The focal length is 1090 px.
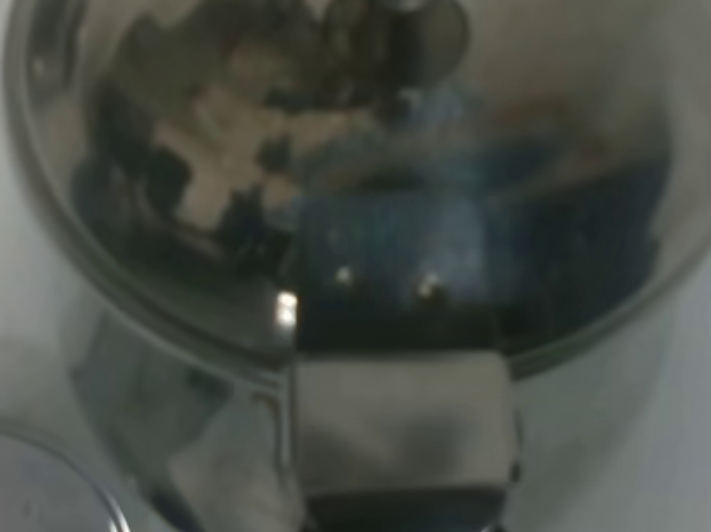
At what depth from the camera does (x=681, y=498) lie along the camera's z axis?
0.357 metres

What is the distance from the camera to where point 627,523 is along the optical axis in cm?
36.8

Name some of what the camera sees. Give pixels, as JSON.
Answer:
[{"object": "stainless steel teapot", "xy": [384, 156]}]

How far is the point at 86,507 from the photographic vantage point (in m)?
0.226

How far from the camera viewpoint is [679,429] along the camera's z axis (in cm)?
35.9

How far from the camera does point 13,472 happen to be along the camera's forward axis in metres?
0.214
